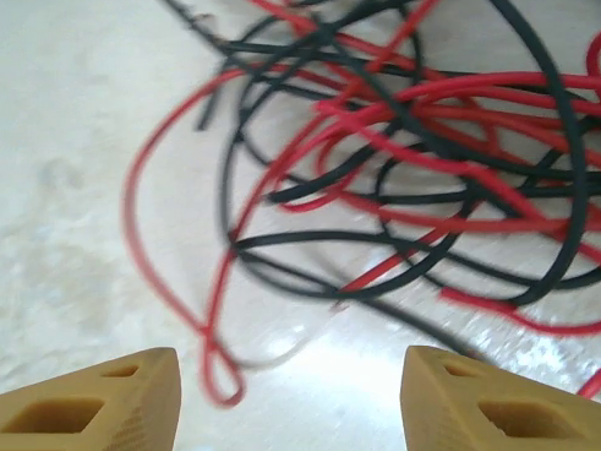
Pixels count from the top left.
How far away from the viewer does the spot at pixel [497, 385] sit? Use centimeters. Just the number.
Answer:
7.7
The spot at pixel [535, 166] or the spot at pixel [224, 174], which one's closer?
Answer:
spot at pixel [535, 166]
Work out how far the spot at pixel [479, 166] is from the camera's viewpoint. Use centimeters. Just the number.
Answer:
12.2
